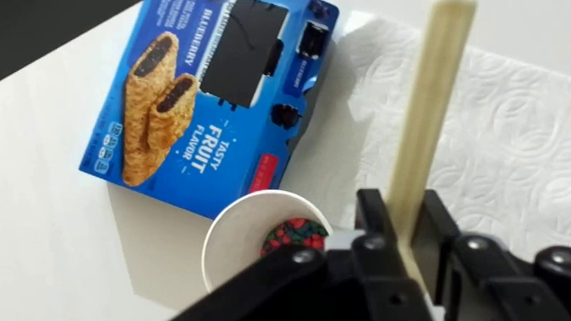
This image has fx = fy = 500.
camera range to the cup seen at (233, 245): 35.3 cm
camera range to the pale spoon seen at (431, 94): 13.6 cm
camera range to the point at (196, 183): 40.6 cm
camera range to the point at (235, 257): 36.2 cm
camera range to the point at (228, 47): 41.6 cm
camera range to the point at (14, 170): 49.4 cm
